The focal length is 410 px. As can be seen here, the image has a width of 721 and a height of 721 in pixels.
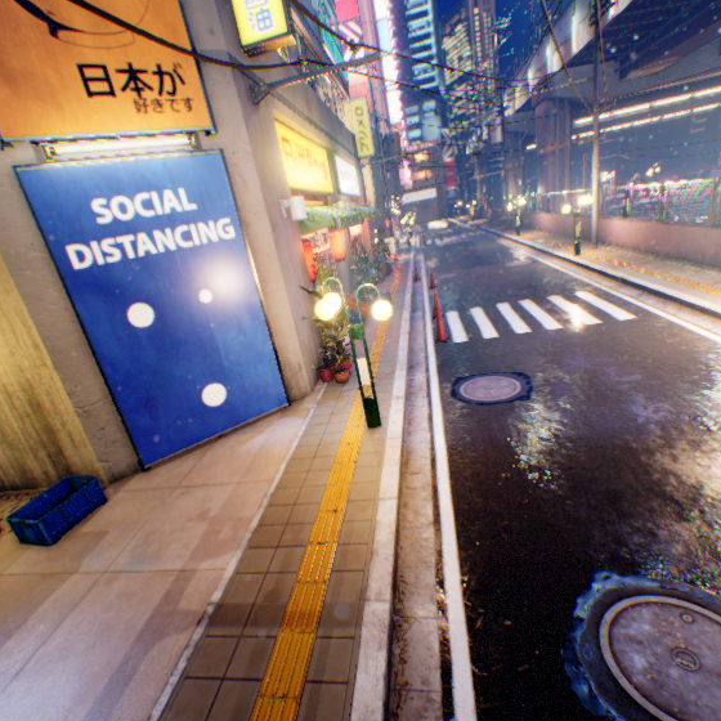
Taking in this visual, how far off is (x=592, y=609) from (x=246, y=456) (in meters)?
4.79

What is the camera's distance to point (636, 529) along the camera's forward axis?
13.2 ft

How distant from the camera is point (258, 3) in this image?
6.82 meters

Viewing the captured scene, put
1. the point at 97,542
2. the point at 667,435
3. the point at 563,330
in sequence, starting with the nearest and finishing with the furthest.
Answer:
the point at 97,542 < the point at 667,435 < the point at 563,330

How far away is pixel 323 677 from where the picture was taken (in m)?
2.97

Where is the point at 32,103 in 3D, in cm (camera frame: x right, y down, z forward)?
(-399, -311, 502)

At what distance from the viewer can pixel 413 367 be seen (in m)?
9.20

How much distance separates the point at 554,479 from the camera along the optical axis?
4.93m

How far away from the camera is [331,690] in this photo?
2881 millimetres

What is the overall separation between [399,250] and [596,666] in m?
33.2

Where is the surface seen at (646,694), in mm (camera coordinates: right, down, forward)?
(1922, 2251, 2741)

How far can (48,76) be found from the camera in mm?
5073

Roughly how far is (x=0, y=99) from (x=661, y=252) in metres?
16.7

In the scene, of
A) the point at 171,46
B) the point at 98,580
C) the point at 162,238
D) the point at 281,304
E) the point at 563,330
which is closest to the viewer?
the point at 171,46

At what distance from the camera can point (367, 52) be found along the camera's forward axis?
47.7 meters

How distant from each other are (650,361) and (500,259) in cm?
1490

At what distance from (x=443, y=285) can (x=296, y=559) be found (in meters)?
15.1

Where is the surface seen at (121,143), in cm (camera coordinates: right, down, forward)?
(-328, -296, 567)

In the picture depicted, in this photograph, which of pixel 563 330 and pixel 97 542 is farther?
pixel 563 330

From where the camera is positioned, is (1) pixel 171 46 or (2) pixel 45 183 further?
(2) pixel 45 183

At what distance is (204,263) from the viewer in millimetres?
6471

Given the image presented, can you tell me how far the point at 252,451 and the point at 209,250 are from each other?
3250mm

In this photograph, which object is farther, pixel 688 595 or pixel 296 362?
pixel 296 362
